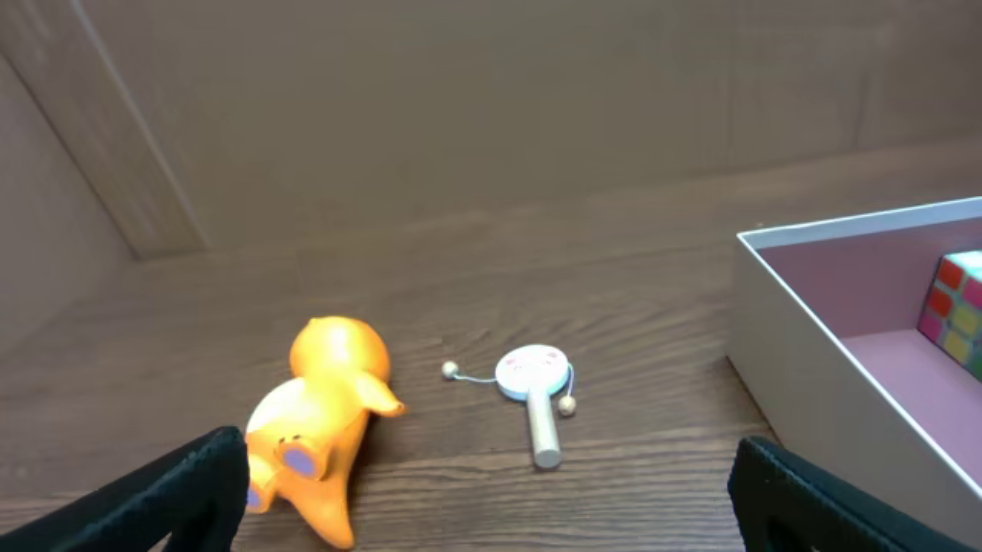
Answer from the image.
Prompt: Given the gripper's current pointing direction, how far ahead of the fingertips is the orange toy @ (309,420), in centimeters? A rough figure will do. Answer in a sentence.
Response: The fingertips would draw even with the orange toy @ (309,420) after a forward move of 12 centimeters.

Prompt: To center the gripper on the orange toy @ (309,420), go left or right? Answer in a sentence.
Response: Measured against the claw, the orange toy @ (309,420) lies left.

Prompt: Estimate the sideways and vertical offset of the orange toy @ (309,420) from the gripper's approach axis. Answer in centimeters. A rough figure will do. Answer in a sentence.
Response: To center the orange toy @ (309,420) on the tool axis, the gripper moves 9 centimeters left and 10 centimeters down.

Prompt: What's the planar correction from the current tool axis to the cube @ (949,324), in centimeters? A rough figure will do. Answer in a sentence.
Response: Aligning the claw with the cube @ (949,324) in the gripper's frame takes 27 centimeters right and 8 centimeters down.

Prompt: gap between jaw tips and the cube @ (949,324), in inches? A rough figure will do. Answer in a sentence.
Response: The cube @ (949,324) lies roughly 13 inches from the fingertips.

